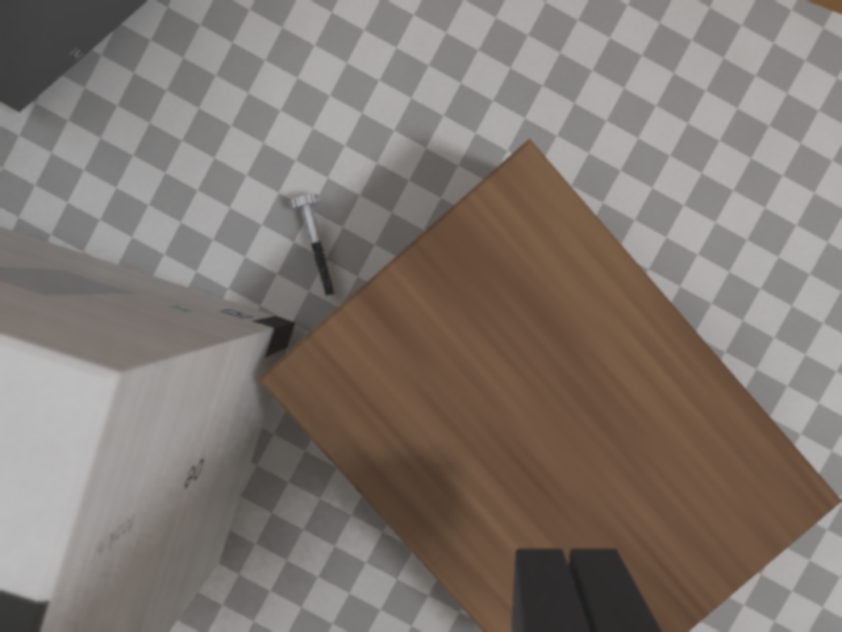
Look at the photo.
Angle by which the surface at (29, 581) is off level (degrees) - 0 degrees
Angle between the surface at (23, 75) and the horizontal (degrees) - 76 degrees
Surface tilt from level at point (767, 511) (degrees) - 0 degrees
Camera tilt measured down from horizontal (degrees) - 87 degrees
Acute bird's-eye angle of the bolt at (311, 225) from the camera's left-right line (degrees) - 75 degrees
